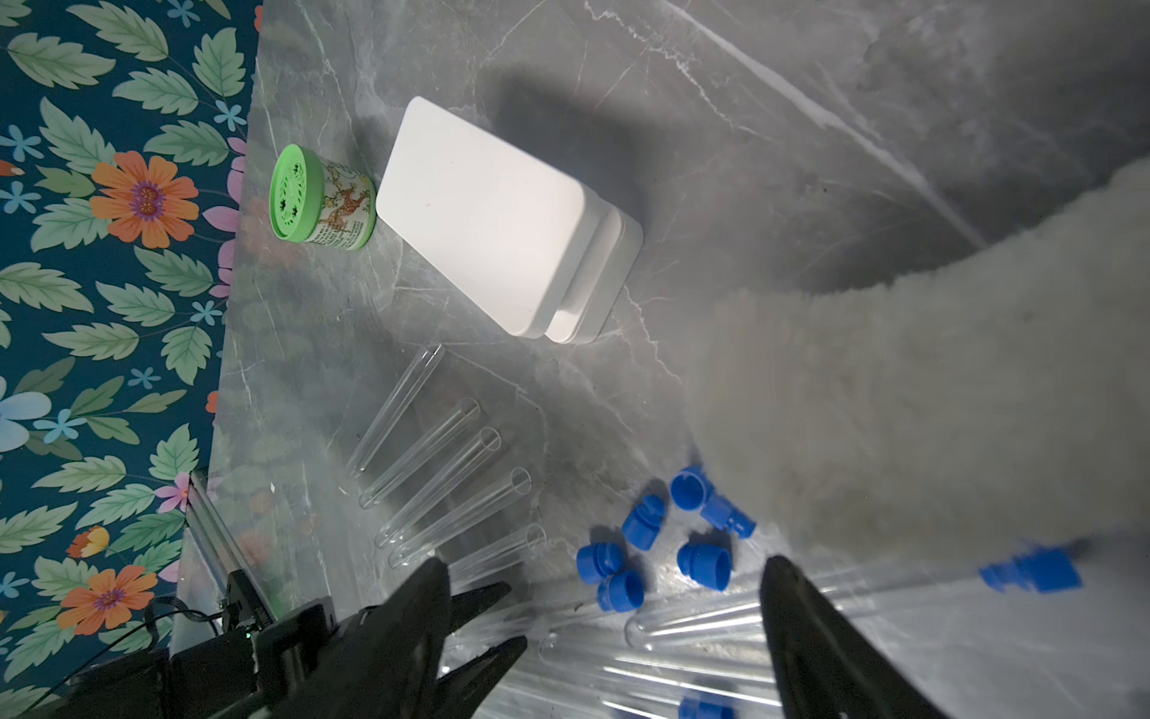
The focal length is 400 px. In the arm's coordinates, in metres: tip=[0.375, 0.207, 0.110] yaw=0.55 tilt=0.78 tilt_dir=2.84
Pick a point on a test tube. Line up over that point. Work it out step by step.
Test tube: at (513, 485)
Spot straight below the gripper: (707, 501)
Gap right in the image ≈ -0.122 m
Gap up in the image ≈ -0.012 m (as if seen from straight overhead; perspective puts the point's pixel above the landing spot)
Image right, in the arm's axes = (cos(yaw), sin(yaw)) = (cos(0.55), sin(0.55)) = (0.853, 0.523)
Image up, in the arm's axes = (-sin(yaw), cos(yaw)) = (-0.523, 0.853)
Move = gap right × image right + gap up × image up = -0.122 × (0.853, 0.523) + (-0.012) × (-0.523, 0.853) = (-0.098, -0.074) m
Target = tip + move = (0.375, 0.207) + (-0.098, -0.074) = (0.277, 0.133) m
Distance to move = √((-0.098)² + (-0.074)²) = 0.123 m
Lined up before moving (within 0.02 m)? 0.123 ≥ 0.02, so no
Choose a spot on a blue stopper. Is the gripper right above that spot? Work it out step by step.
Blue stopper: at (601, 558)
Spot straight below the gripper: (707, 501)
Gap right in the image ≈ -0.054 m
Gap up in the image ≈ -0.034 m
Image right, in the arm's axes = (cos(yaw), sin(yaw)) = (cos(0.55), sin(0.55)) = (0.853, 0.523)
Image up, in the arm's axes = (-sin(yaw), cos(yaw)) = (-0.523, 0.853)
Move = gap right × image right + gap up × image up = -0.054 × (0.853, 0.523) + (-0.034) × (-0.523, 0.853) = (-0.028, -0.057) m
Target = tip + move = (0.375, 0.207) + (-0.028, -0.057) = (0.347, 0.150) m
Distance to move = √((-0.028)² + (-0.057)²) = 0.064 m
Lined up (within 0.02 m)? 0.064 ≥ 0.02, so no
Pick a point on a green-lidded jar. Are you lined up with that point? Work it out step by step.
Green-lidded jar: at (321, 196)
Spot straight below the gripper: (707, 501)
Gap right in the image ≈ -0.271 m
Gap up in the image ≈ 0.173 m
Image right, in the arm's axes = (cos(yaw), sin(yaw)) = (cos(0.55), sin(0.55)) = (0.853, 0.523)
Image up, in the arm's axes = (-sin(yaw), cos(yaw)) = (-0.523, 0.853)
Move = gap right × image right + gap up × image up = -0.271 × (0.853, 0.523) + 0.173 × (-0.523, 0.853) = (-0.322, 0.006) m
Target = tip + move = (0.375, 0.207) + (-0.322, 0.006) = (0.053, 0.213) m
Distance to move = √((-0.322)² + 0.006²) = 0.322 m
Lined up (within 0.02 m)? 0.322 ≥ 0.02, so no
